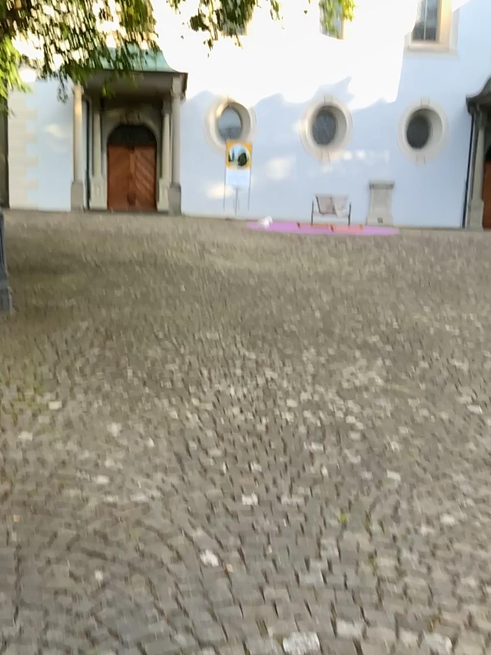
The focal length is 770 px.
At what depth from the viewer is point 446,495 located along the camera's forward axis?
342cm

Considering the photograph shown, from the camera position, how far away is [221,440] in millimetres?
4087

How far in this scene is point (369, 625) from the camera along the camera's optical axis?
7.64 feet

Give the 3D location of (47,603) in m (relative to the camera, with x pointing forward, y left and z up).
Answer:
(2.37, 0.62, -0.86)

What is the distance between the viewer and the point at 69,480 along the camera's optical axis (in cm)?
344

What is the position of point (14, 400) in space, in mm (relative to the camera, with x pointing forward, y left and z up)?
(4619, 1393, -444)

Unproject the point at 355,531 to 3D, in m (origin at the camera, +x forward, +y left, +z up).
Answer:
(3.02, -0.43, -0.80)

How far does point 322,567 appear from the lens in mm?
2703

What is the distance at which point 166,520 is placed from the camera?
305cm

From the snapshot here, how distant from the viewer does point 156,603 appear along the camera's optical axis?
7.89ft

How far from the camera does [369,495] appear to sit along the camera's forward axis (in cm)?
340

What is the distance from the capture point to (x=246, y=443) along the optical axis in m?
4.04
